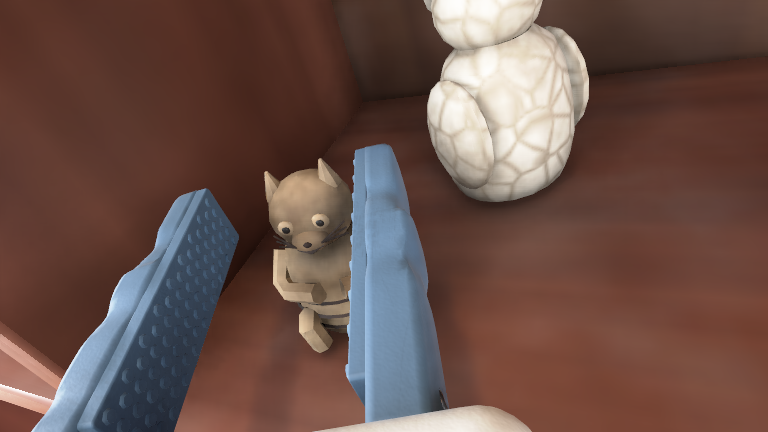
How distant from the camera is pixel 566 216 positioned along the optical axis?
0.185 meters

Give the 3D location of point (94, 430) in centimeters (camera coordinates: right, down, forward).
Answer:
(-5.3, 3.9, 7.9)

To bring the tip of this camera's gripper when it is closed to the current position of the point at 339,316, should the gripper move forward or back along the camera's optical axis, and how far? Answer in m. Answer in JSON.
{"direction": "forward", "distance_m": 0.019}

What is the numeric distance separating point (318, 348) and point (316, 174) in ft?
0.214

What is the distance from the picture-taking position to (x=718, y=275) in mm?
145

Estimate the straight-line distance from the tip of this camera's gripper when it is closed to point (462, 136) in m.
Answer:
0.058

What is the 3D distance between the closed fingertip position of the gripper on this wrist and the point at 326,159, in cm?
15.3

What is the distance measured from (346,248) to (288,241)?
0.019m

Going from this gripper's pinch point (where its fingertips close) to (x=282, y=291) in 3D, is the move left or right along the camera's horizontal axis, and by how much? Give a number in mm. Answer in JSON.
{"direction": "left", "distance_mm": 30}

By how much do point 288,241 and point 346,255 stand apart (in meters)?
0.020

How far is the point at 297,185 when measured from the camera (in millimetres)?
134

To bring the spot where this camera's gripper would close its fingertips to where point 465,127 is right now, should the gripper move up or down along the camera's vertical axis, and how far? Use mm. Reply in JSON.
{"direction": "up", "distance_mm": 23}

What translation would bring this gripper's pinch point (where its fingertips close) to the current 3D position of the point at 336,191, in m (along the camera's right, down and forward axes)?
(-0.008, 0.004, -0.001)

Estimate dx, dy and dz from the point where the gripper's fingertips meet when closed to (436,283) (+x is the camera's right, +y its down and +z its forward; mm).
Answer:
(28, 39, 39)

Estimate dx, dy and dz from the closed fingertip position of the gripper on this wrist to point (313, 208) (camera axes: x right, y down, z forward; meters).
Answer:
(-0.015, 0.010, -0.004)

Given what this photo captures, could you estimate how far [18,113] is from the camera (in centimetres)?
13.1

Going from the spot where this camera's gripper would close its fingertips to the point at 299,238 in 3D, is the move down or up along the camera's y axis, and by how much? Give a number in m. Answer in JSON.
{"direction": "down", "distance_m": 0.019}

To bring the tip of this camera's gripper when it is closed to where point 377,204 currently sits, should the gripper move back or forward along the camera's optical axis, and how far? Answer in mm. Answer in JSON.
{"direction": "back", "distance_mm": 31}

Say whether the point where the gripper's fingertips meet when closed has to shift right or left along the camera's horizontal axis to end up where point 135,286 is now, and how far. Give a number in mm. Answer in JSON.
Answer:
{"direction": "left", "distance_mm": 54}

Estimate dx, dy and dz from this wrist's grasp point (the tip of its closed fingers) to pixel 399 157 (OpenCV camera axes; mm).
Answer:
(16, -24, 124)
